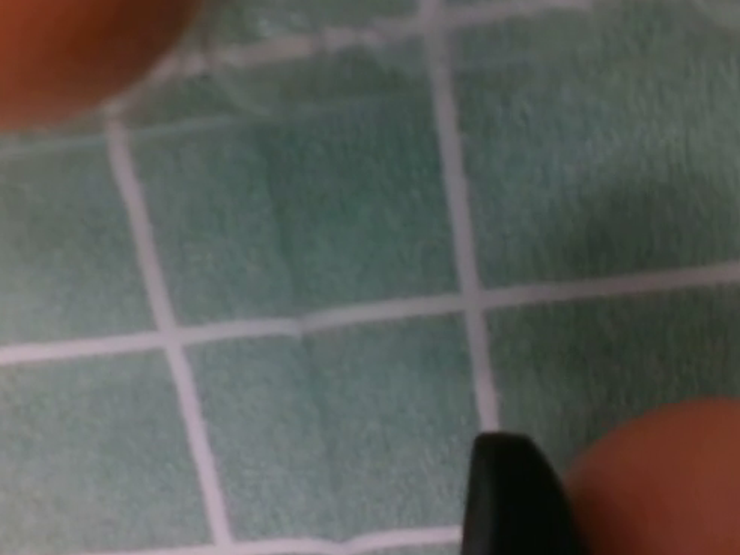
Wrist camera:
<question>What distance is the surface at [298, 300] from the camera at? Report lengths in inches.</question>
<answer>The depth is 6.4in.</answer>
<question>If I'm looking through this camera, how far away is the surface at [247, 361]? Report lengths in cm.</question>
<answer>Roughly 16.8cm.</answer>
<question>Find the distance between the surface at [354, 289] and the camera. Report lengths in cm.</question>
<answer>About 16.1cm from the camera.</answer>
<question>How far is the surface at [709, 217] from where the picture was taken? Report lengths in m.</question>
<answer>Its depth is about 0.156m.</answer>
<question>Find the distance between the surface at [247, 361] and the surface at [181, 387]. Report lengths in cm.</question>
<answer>About 1.3cm, straight-line.</answer>
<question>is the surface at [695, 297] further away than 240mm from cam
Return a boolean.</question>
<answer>False</answer>
